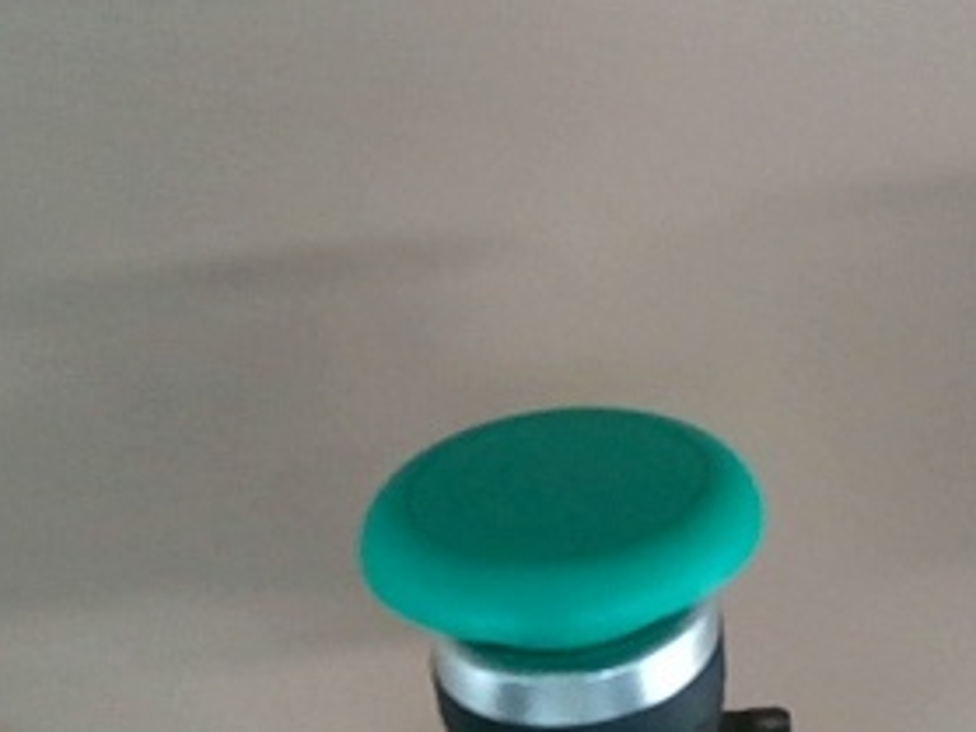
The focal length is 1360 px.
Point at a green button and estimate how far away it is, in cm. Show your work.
Pixel: (568, 527)
Endpoints: (365, 528), (760, 528)
Span in pixels = 760 − 365 = 395 px
Actual span ≈ 3.8 cm
Depth = focal length × actual span ÷ span in pixels = 1360 × 3.8 ÷ 395 = 13.1 cm
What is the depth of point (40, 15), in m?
0.20
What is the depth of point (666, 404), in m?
0.24
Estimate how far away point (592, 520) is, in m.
0.13
